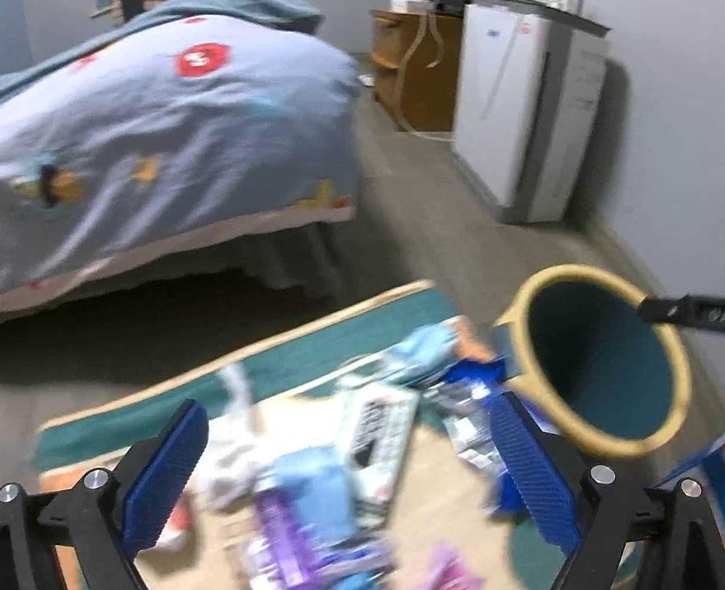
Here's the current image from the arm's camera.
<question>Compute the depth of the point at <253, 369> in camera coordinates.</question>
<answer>0.353 m, roughly.</answer>
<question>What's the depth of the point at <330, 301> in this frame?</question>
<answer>The depth is 0.732 m.</answer>
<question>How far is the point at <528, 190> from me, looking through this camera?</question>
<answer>0.860 m, roughly.</answer>
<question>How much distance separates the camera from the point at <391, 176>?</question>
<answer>It's about 1.088 m away.</answer>
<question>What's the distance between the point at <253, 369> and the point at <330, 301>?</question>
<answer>Approximately 0.387 m.</answer>
